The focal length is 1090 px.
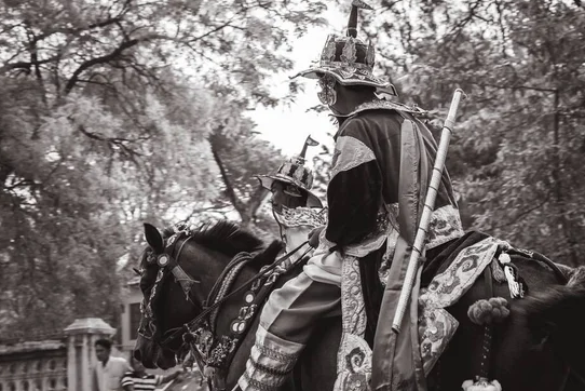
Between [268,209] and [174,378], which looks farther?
[268,209]

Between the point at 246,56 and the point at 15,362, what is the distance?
20.7 feet

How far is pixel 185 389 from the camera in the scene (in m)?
12.6

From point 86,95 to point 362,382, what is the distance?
46.7 ft

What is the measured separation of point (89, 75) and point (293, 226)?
10.6 metres

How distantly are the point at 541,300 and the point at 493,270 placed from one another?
1.12 ft

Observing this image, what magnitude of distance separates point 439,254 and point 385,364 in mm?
677

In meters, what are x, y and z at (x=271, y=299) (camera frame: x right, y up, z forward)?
(-0.12, -0.60, 6.27)

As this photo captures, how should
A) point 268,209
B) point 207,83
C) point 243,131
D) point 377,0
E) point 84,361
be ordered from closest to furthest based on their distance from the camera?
point 377,0 < point 84,361 < point 207,83 < point 243,131 < point 268,209

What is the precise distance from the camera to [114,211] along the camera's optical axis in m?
19.0

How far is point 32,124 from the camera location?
17651 millimetres

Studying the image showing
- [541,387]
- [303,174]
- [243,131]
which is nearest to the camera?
[541,387]

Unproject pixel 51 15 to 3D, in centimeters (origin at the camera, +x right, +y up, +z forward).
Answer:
(-391, 291, 1770)

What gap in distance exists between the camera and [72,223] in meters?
18.1

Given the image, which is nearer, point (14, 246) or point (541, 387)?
point (541, 387)

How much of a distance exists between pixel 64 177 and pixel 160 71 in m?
2.71

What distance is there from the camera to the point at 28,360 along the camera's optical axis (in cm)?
1687

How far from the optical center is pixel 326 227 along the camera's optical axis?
601cm

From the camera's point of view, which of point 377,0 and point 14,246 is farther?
point 14,246

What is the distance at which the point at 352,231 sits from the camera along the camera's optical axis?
5924 mm

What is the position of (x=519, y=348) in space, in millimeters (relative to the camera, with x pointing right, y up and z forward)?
(1088, -731, 5212)

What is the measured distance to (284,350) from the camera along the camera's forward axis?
19.9 ft

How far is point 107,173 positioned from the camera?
61.8 ft
